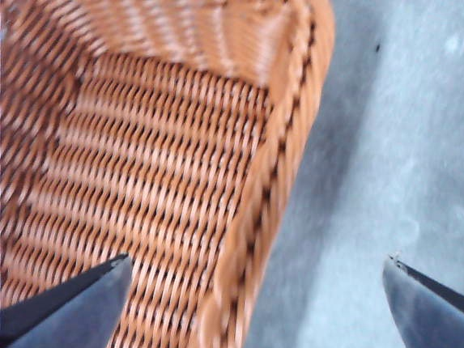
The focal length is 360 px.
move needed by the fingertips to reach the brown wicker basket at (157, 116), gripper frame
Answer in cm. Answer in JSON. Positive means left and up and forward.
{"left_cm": 6.4, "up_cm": 3.6, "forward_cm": 10.5}

